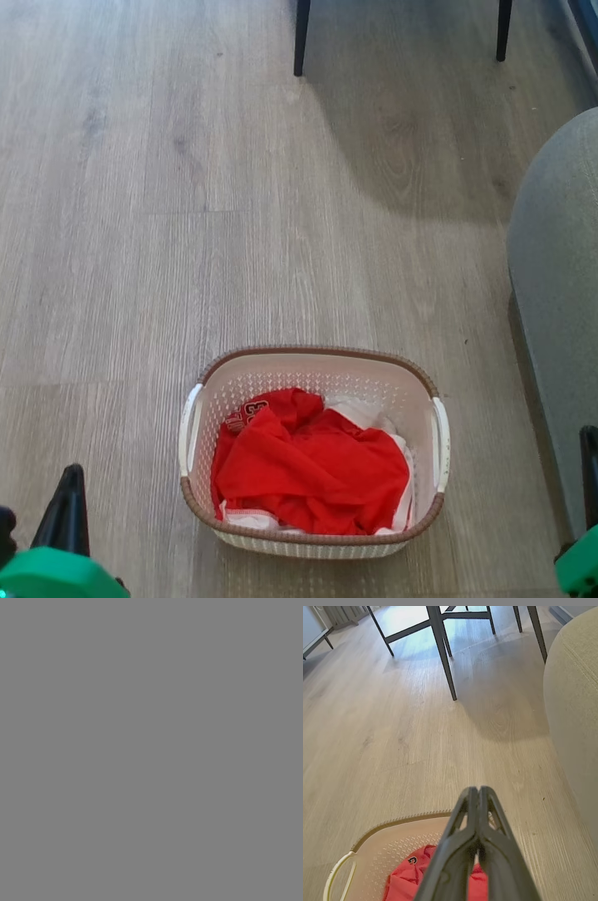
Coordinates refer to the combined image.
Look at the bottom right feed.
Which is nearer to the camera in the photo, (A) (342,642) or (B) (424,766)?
(B) (424,766)

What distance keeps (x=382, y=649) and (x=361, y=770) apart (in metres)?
1.347

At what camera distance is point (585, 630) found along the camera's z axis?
1.330 feet

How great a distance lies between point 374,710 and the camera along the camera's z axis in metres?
1.341

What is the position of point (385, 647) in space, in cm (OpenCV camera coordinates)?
(-48.4, -79.8, 206.5)

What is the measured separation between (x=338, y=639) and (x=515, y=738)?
270.8cm

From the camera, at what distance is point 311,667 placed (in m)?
2.439

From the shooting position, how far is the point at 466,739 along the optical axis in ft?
2.973

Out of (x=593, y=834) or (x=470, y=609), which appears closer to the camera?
(x=593, y=834)

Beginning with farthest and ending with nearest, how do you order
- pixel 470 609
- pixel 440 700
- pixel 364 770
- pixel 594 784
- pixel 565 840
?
pixel 470 609 > pixel 440 700 > pixel 364 770 > pixel 565 840 > pixel 594 784

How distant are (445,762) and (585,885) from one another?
20.18 inches

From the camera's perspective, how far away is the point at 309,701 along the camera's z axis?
1.792 metres

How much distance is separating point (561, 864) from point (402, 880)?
0.303 meters

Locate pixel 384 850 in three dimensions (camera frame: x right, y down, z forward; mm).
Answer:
(-133, 198, 570)

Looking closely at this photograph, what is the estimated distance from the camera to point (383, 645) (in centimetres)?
211.0

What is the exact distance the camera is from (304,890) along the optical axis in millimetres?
709

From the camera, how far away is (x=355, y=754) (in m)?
1.108
